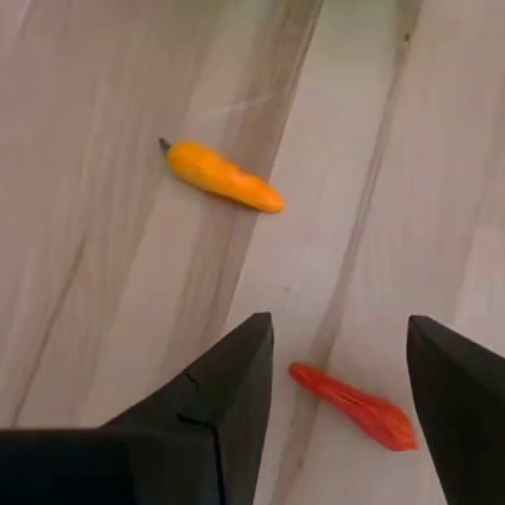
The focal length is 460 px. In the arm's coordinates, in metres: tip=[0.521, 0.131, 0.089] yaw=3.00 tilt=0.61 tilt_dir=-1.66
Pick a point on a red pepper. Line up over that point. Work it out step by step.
Red pepper: pixel (379, 417)
Where the gripper would land: (334, 348)
Gap right in the picture ≈ 0.017 m
Gap up in the picture ≈ -0.026 m
Picture right, in the arm's axes = (cos(yaw), sin(yaw)) = (cos(3.00), sin(3.00)) = (-0.990, 0.141)
Picture up, in the arm's axes = (-sin(yaw), cos(yaw)) = (-0.141, -0.990)
Move = gap right · picture right + gap up · picture up = 0.017 · (-0.990, 0.141) + (-0.026) · (-0.141, -0.990) = (-0.013, 0.028) m
Goal = tip + move = (0.521, 0.131) + (-0.013, 0.028) = (0.508, 0.159) m
Distance to move = √((-0.013)² + 0.028²) = 0.031 m
Lined up already (within 0.02 m)? 0.031 ≥ 0.02, so no
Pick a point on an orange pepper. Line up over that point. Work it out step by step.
Orange pepper: pixel (202, 167)
Where the gripper would land: (334, 348)
Gap right in the picture ≈ -0.056 m
Gap up in the picture ≈ 0.075 m
Picture right, in the arm's axes = (cos(yaw), sin(yaw)) = (cos(3.00), sin(3.00)) = (-0.990, 0.141)
Picture up, in the arm's axes = (-sin(yaw), cos(yaw)) = (-0.141, -0.990)
Move = gap right · picture right + gap up · picture up = -0.056 · (-0.990, 0.141) + 0.075 · (-0.141, -0.990) = (0.045, -0.082) m
Goal = tip + move = (0.521, 0.131) + (0.045, -0.082) = (0.566, 0.049) m
Distance to move = √(0.045² + (-0.082)²) = 0.094 m
Lined up already (within 0.02 m)? 0.094 ≥ 0.02, so no
